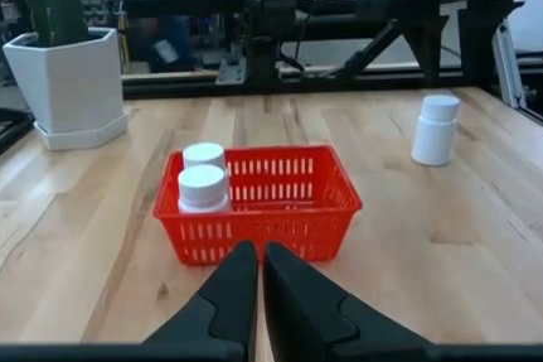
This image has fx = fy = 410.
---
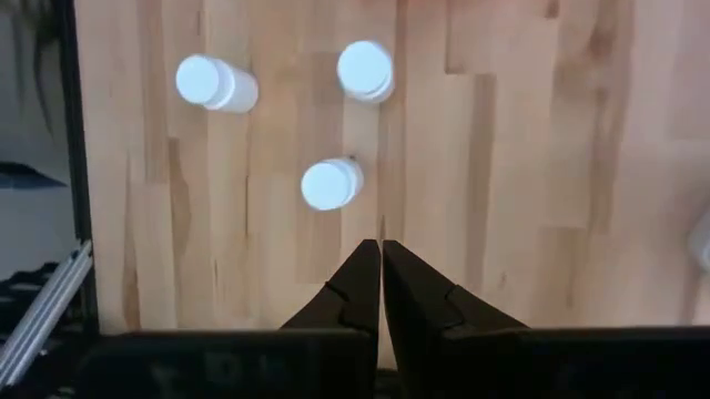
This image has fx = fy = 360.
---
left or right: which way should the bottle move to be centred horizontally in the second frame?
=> right
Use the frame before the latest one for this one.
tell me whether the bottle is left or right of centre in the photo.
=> right
